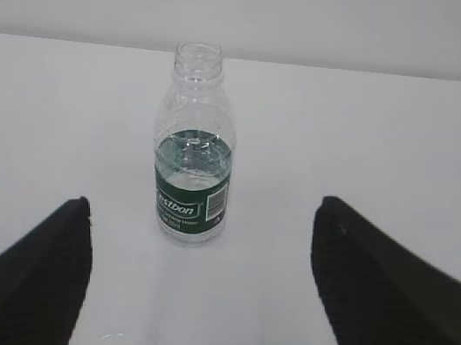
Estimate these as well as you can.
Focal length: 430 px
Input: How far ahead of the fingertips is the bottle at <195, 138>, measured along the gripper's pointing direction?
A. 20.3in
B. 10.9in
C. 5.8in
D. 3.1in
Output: C.
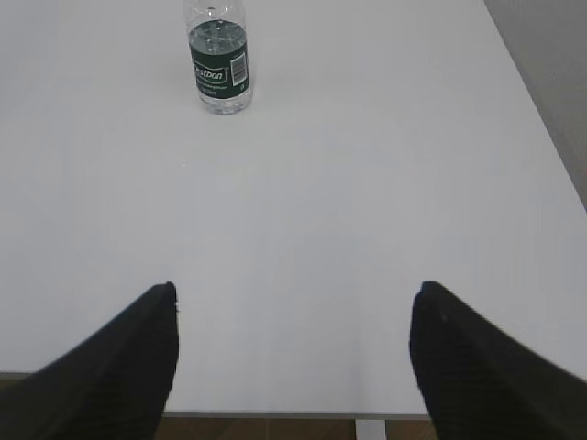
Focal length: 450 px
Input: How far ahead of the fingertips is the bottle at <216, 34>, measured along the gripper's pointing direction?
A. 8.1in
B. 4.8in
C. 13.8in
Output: C.
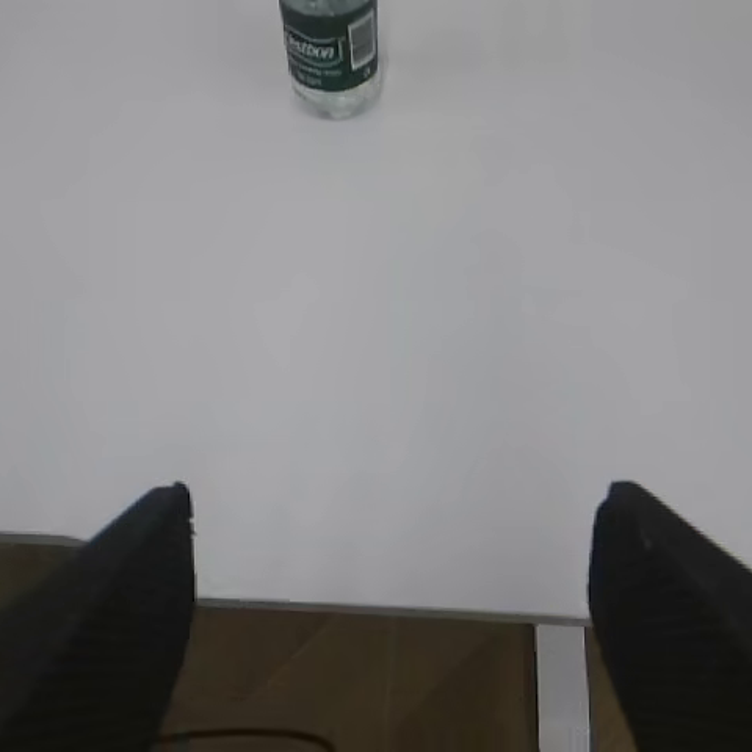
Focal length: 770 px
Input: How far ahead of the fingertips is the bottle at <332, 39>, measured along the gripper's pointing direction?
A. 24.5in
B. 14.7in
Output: B.
